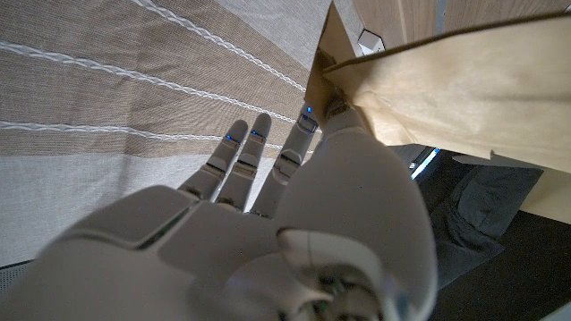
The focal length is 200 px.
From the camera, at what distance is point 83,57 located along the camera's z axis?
0.304 metres

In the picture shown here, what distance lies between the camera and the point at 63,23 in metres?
0.276

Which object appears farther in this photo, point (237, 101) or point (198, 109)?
point (237, 101)

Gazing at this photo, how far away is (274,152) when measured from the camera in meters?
0.724

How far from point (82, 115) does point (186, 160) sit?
20.2cm

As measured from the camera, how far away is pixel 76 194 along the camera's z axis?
40.5cm

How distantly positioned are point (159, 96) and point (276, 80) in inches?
10.99

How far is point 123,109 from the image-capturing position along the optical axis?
371 mm

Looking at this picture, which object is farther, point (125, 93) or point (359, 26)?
point (359, 26)

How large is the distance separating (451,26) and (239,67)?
0.468 meters

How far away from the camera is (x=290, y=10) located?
0.461 meters

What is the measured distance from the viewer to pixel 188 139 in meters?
0.478

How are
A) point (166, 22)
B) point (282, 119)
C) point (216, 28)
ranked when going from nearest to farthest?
point (166, 22) < point (216, 28) < point (282, 119)

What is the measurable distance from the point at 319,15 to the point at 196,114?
384mm

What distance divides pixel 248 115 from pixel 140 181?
297mm

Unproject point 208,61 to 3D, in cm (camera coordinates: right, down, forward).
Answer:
(-15.6, -18.4, 41.0)

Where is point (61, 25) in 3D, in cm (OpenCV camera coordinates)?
(-29.7, -16.5, 27.6)

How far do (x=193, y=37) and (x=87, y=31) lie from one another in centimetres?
14.4

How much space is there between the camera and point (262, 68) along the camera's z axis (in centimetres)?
49.8

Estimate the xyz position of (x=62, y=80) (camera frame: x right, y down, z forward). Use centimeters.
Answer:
(-33.0, -10.8, 30.5)

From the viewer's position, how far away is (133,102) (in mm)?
375

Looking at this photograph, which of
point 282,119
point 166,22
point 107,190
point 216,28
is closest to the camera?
point 166,22
